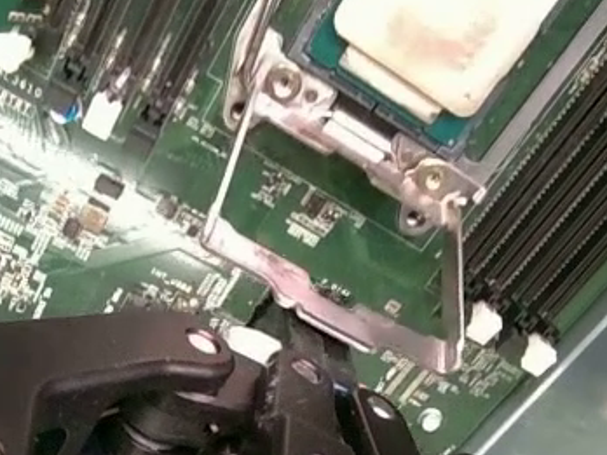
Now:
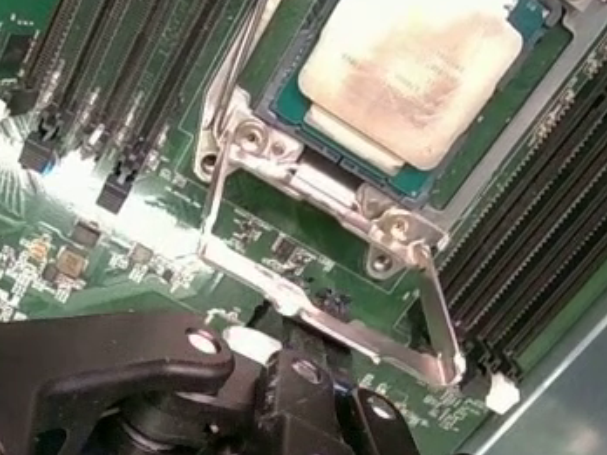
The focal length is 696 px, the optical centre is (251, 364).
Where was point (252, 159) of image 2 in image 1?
[280, 109]
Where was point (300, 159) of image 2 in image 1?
[334, 106]
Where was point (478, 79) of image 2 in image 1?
[521, 19]
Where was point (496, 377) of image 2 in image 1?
[532, 337]
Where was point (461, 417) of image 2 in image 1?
[492, 383]
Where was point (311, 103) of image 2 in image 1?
[347, 45]
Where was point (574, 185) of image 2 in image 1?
out of view
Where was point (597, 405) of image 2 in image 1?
out of view
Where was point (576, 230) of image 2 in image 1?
out of view
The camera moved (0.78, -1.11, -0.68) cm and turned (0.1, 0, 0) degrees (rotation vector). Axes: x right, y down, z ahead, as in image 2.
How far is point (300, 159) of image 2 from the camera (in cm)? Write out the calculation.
Same point in image 1: (334, 106)
Lens distortion: small
Corrected for the turn = (334, 106) rotated by (-0.1, 0, 0) degrees = (334, 107)
Shift in y = 107 − 159 = -52 px
Pixels from centre = 107 − 364 = -257 px
Depth = (focal length × move down − pixels from centre × move ahead) ÷ shift = (696 × (-1.11) − (-257) × (-0.68)) ÷ (-52) = (-772.56 − 174.76) ÷ (-52) = -947.32 ÷ (-52) = 18.2 cm
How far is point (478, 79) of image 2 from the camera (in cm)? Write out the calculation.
Same point in image 1: (521, 19)
Lens distortion: small
Corrected for the turn = (521, 19) rotated by (-0.1, 0, 0) degrees = (521, 21)
Shift in y = 21 − 79 = -58 px
Pixels from centre = 21 − 364 = -343 px
Depth = (focal length × move down − pixels from centre × move ahead) ÷ shift = (696 × (-1.11) − (-343) × (-0.68)) ÷ (-58) = (-772.56 − 233.24) ÷ (-58) = -1005.8 ÷ (-58) = 17.3 cm
